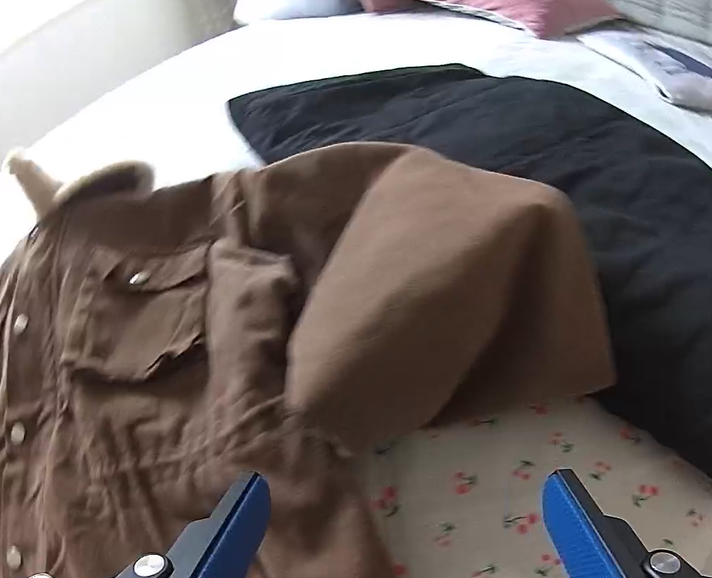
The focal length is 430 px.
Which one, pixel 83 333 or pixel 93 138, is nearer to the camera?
pixel 83 333

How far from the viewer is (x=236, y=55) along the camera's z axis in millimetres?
970

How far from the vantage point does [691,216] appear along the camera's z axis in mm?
243

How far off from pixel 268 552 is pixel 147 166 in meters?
0.36

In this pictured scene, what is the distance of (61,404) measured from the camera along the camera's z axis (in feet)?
0.79

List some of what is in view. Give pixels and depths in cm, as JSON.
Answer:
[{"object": "sheet", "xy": [534, 571], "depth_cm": 15.9}, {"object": "jacket", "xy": [91, 395], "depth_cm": 24.3}, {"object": "black quilted garment", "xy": [653, 233], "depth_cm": 23.1}]

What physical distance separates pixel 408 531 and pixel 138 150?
67.0 centimetres

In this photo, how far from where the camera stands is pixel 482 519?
187 mm

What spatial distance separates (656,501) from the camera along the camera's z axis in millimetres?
164

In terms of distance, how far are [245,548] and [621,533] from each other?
84mm

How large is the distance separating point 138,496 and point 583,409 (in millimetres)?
251

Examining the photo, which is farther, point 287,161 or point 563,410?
point 287,161

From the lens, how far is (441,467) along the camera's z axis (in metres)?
0.21

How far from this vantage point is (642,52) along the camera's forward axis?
2.000ft

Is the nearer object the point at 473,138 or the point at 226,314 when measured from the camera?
the point at 226,314

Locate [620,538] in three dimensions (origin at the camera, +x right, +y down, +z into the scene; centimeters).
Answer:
(5.3, 4.9, 6.5)

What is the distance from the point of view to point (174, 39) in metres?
1.80

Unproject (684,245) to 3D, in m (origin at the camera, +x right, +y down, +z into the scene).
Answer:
(0.209, -0.037, 0.222)
